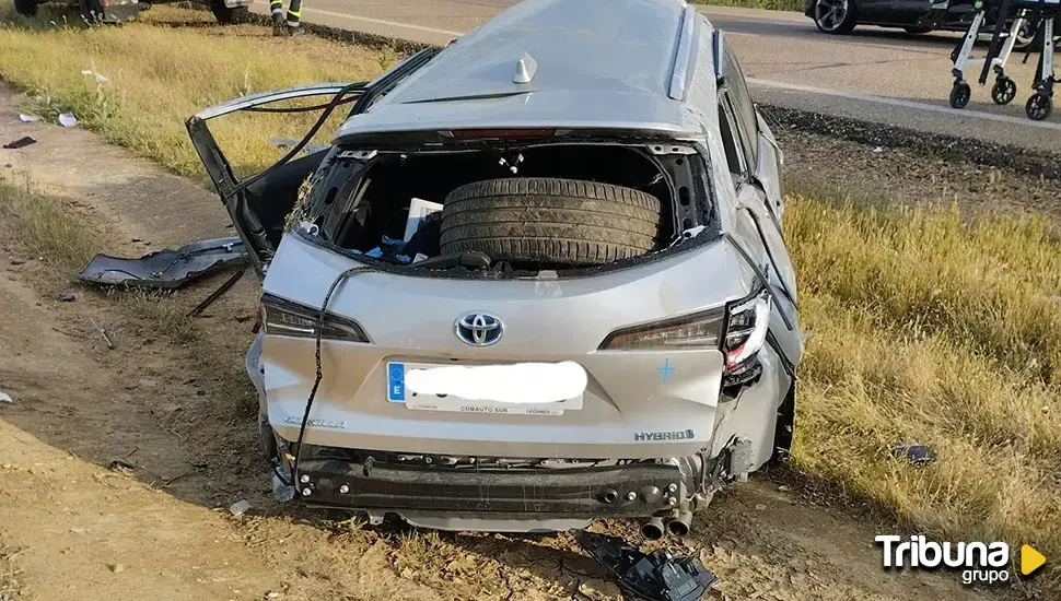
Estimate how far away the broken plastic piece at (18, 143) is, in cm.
894.9
